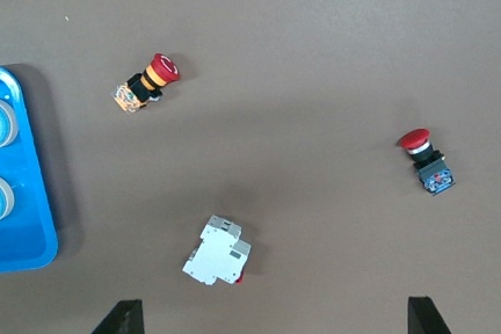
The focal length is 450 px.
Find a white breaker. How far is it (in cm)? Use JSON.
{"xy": [222, 256], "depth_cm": 56.7}
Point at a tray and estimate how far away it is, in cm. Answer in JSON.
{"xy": [20, 242], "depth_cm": 60.2}
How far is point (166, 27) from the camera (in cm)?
54.6
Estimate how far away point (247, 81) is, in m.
0.56
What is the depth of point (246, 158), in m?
0.58
